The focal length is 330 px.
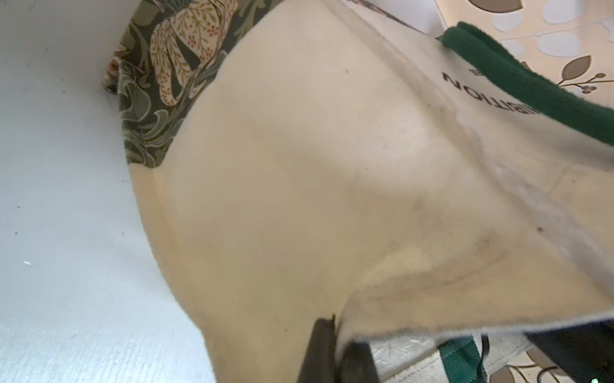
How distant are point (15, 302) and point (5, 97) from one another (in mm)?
95

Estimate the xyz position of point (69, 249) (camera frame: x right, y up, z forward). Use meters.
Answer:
(-0.128, -0.028, 0.198)

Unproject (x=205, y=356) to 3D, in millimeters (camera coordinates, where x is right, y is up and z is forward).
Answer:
(-73, -111, 266)

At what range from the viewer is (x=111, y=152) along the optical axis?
20.6 cm

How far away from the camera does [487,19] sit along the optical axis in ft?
1.84

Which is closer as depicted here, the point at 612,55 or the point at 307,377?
the point at 307,377

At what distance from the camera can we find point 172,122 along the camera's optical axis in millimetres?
185

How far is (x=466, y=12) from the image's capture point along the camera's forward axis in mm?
558

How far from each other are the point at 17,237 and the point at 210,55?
12.7 cm

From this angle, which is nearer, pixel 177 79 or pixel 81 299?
pixel 177 79

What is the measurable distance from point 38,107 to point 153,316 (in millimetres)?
134

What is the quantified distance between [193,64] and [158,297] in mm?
144

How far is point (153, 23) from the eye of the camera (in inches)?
7.66

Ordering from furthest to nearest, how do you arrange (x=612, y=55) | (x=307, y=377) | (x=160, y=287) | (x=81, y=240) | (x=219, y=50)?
(x=612, y=55)
(x=160, y=287)
(x=81, y=240)
(x=219, y=50)
(x=307, y=377)

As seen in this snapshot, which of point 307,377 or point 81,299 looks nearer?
point 307,377

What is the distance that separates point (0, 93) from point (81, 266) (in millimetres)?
92

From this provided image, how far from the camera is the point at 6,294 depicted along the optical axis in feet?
0.60

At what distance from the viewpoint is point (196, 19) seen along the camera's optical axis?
0.18m

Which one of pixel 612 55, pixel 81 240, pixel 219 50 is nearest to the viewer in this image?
pixel 219 50

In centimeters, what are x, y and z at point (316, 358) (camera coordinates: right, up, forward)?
(0.3, -3.6, 8.3)

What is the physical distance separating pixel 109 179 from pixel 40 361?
0.09 metres

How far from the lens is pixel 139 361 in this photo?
9.14 inches

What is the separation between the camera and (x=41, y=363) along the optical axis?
0.20 m
